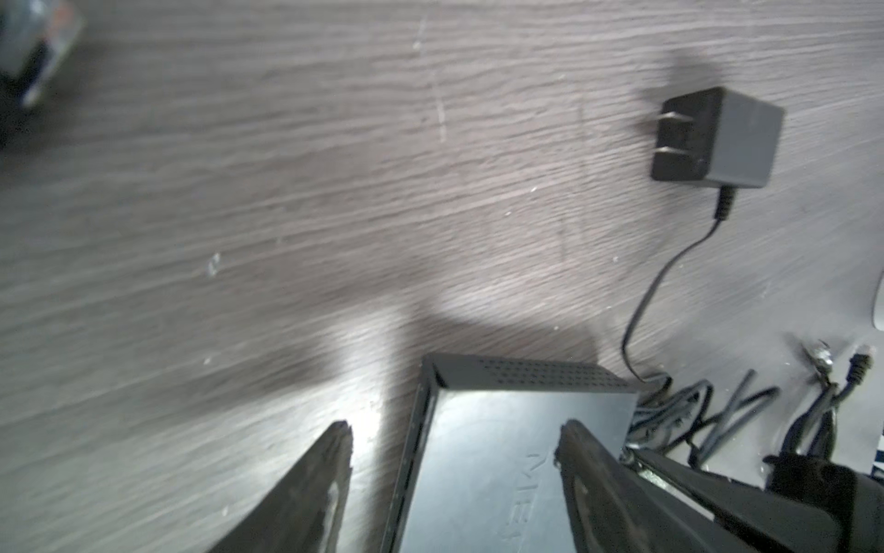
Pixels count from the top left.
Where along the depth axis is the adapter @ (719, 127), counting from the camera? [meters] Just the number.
0.125
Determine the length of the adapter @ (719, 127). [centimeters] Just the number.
5.3
